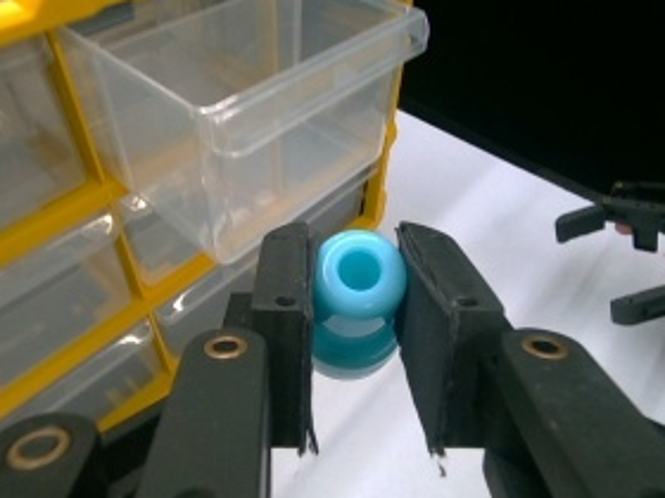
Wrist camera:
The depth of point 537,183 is 607 millimetres.
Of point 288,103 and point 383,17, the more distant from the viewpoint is point 383,17.
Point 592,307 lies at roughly 492 millimetres from the camera.
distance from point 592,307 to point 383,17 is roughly 374 millimetres
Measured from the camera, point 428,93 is 1587 millimetres away.
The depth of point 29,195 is 226 millimetres.
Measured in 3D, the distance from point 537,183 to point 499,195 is 53 millimetres.
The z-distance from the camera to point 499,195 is 591 millimetres.
